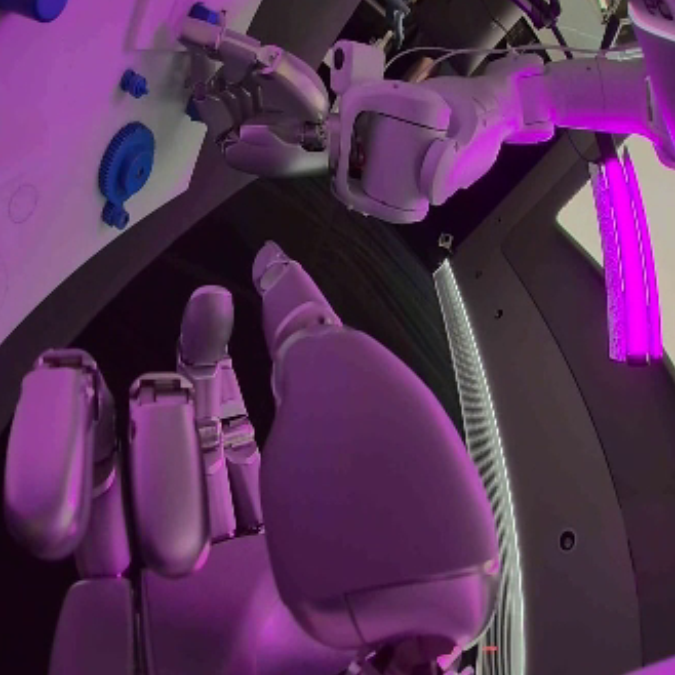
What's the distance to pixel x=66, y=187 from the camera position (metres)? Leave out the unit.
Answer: 0.124
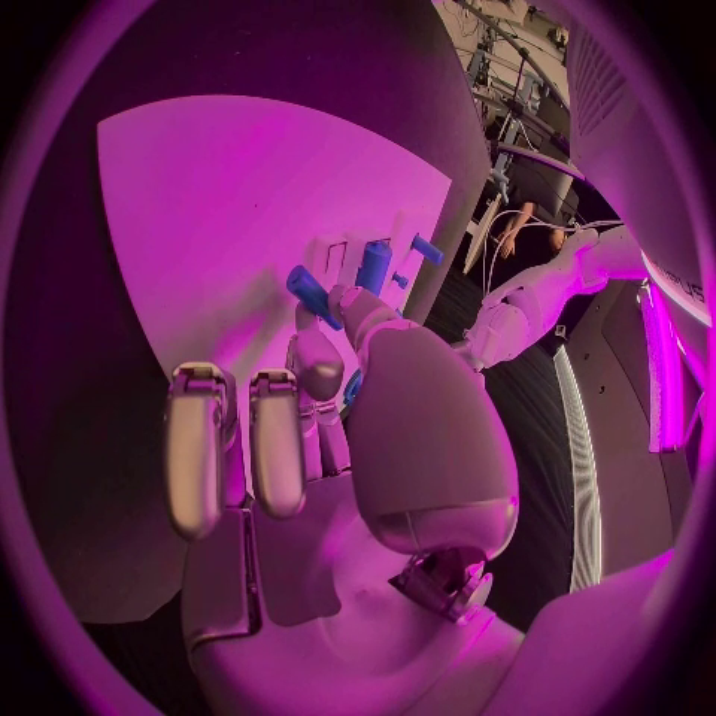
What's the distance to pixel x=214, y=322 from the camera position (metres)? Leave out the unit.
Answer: 0.096
